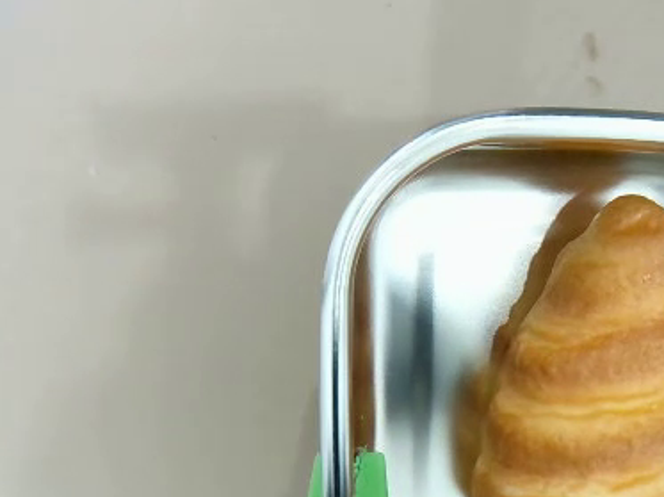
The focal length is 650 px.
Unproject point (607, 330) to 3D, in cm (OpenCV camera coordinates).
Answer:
(7.2, 2.0, 15.7)

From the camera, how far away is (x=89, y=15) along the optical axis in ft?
0.72

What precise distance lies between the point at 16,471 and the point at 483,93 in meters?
0.23

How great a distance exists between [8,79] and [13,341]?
0.10 m

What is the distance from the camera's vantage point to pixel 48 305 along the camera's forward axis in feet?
0.74

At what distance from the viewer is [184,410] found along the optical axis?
225mm

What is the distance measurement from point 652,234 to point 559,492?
74 millimetres

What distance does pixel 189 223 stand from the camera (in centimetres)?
22.1

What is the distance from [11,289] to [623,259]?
8.30 inches

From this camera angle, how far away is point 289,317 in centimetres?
22.1

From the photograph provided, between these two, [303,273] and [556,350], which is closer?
[556,350]

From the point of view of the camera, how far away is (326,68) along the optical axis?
0.703 feet

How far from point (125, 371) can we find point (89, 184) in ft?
0.23

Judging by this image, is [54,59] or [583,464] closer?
[583,464]

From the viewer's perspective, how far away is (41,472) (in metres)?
0.23

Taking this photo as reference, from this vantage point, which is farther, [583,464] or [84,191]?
[84,191]

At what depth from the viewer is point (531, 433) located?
0.16 metres

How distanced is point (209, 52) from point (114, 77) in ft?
0.12

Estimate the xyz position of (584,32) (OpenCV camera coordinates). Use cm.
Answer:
(8.7, -7.8, 20.7)

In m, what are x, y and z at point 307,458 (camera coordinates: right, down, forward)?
(-0.010, 0.075, 0.224)

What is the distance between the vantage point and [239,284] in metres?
0.22
